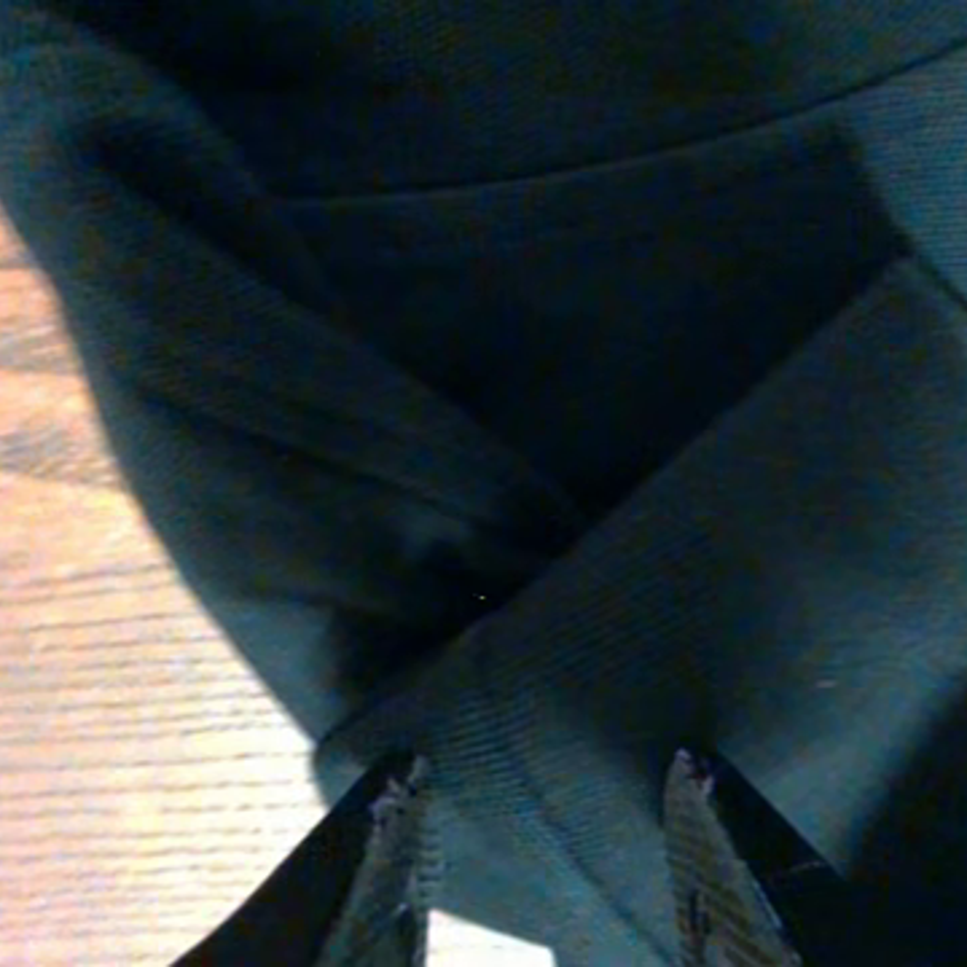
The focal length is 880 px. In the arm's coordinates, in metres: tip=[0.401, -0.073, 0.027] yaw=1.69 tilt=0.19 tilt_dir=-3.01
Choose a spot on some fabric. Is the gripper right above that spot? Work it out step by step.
Fabric: at (740, 372)
Going straight down, the gripper lands at: (541, 788)
Gap right in the image ≈ 0.025 m
Gap up in the image ≈ 0.042 m
Image right, in the arm's axes = (cos(yaw), sin(yaw)) = (cos(1.69), sin(1.69)) = (-0.119, 0.993)
Image up, in the arm's axes = (-sin(yaw), cos(yaw)) = (-0.993, -0.119)
Move = gap right × image right + gap up × image up = 0.025 × (-0.119, 0.993) + 0.042 × (-0.993, -0.119) = (-0.045, 0.020) m
Target = tip + move = (0.401, -0.073) + (-0.045, 0.020) = (0.356, -0.053) m
Length of the move = √((-0.045)² + 0.020²) = 0.049 m
Lined up (within 0.02 m)? 0.049 ≥ 0.02, so no
